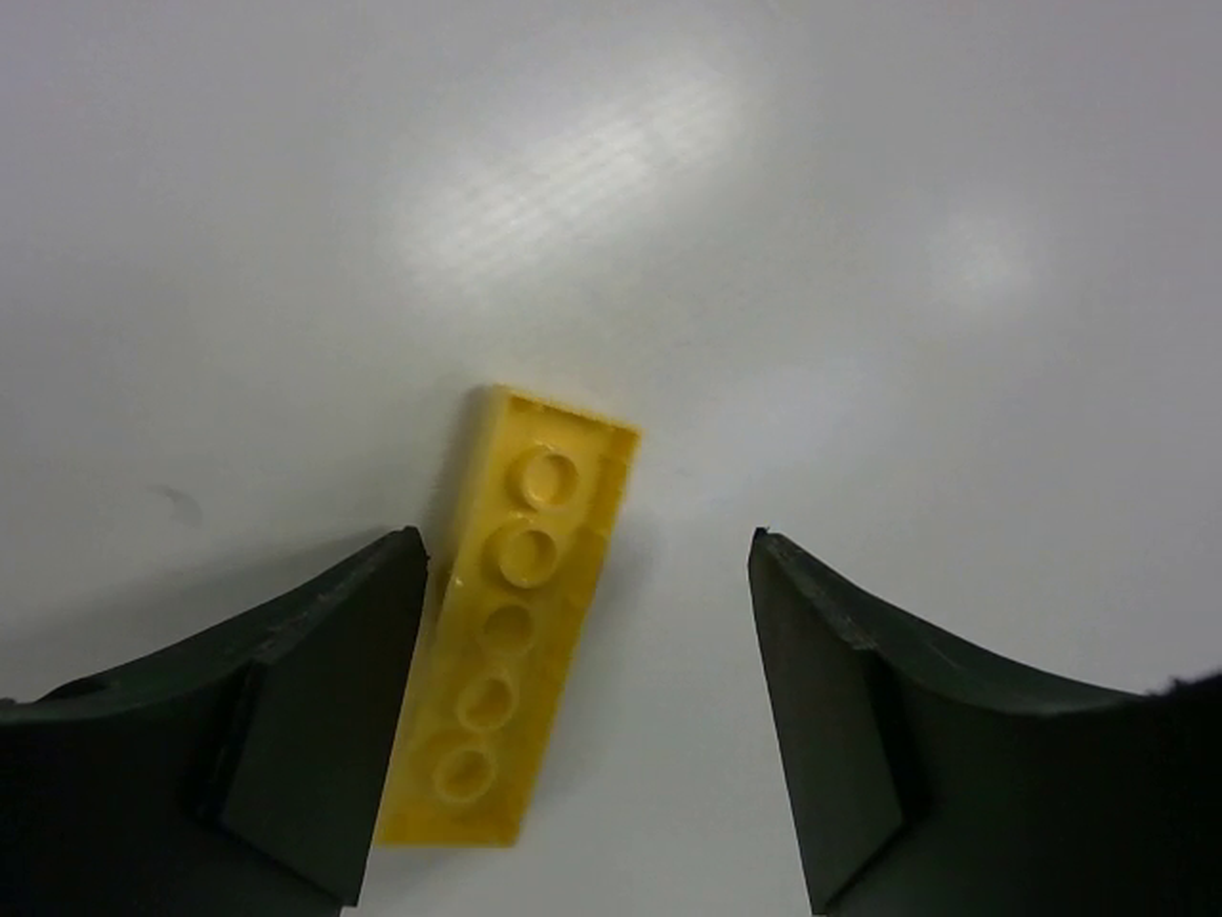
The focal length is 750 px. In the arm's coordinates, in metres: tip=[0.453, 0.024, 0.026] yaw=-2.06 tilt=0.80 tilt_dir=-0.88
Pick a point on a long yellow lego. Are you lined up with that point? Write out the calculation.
Long yellow lego: pixel (505, 648)
Where the gripper would land if it went straight down: (575, 545)
Error right in the picture ≈ -0.016 m
Error up in the picture ≈ -0.020 m
Picture right, in the arm's axes = (cos(yaw), sin(yaw)) = (cos(-2.06), sin(-2.06)) = (-0.470, -0.883)
Picture up, in the arm's axes = (-sin(yaw), cos(yaw)) = (0.883, -0.470)
Move = error right · picture right + error up · picture up = -0.016 · (-0.470, -0.883) + (-0.020) · (0.883, -0.470) = (-0.010, 0.024) m
Target = tip + move = (0.453, 0.024) + (-0.010, 0.024) = (0.443, 0.048) m
Distance to move = √((-0.010)² + 0.024²) = 0.026 m
Lined up (within 0.02 m)? 0.026 ≥ 0.02, so no
